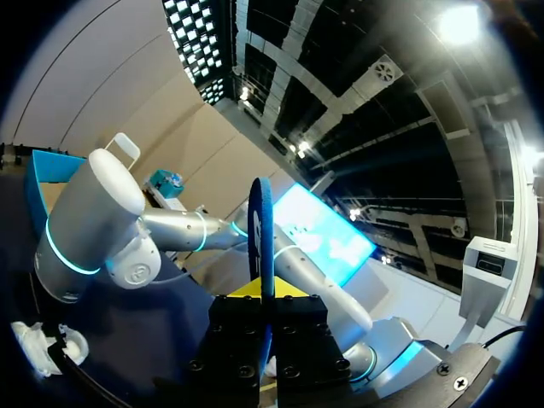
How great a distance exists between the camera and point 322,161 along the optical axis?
724.0 centimetres

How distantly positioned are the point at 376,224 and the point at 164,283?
8335 millimetres

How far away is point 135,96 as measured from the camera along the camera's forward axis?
1.387 meters

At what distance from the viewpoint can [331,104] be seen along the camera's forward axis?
4664 mm

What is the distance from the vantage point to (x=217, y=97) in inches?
289.95

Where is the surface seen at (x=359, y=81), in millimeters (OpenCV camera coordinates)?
(2207, -3094, 3371)

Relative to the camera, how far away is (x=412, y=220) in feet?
17.068

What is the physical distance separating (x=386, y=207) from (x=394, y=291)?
5083mm

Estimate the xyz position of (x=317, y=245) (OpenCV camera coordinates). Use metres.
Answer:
(0.401, 0.365, 1.538)

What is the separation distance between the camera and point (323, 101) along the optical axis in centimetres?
479.5

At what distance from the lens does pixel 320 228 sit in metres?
1.587

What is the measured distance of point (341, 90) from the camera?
4.019m

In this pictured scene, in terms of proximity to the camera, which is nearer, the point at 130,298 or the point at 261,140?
the point at 130,298

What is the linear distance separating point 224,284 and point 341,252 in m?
1.393

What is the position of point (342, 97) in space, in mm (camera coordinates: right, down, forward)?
(1978, -3018, 4199)

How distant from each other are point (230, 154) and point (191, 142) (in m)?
0.613

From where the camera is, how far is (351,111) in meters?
4.345

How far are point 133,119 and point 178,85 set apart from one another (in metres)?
0.735

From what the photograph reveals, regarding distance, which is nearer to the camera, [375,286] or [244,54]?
[375,286]

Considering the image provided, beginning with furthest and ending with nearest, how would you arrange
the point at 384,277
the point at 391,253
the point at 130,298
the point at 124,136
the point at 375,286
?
the point at 391,253 → the point at 384,277 → the point at 375,286 → the point at 124,136 → the point at 130,298

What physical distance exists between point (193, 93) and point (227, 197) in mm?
1655

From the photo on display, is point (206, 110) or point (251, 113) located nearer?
point (206, 110)

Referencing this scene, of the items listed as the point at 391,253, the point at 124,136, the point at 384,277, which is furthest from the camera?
the point at 391,253
